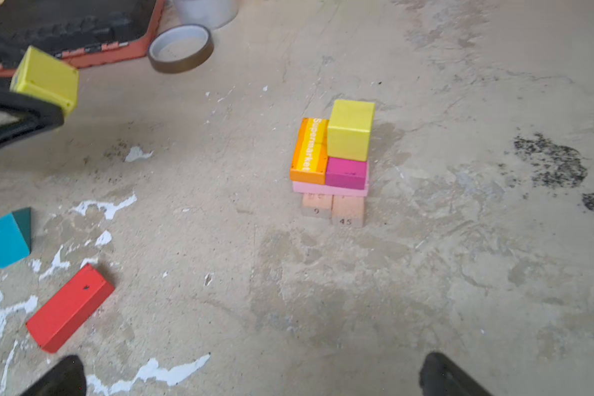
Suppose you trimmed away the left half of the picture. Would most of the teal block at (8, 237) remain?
no
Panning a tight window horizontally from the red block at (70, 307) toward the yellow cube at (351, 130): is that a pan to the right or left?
right
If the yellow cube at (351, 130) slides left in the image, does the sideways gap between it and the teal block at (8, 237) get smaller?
yes
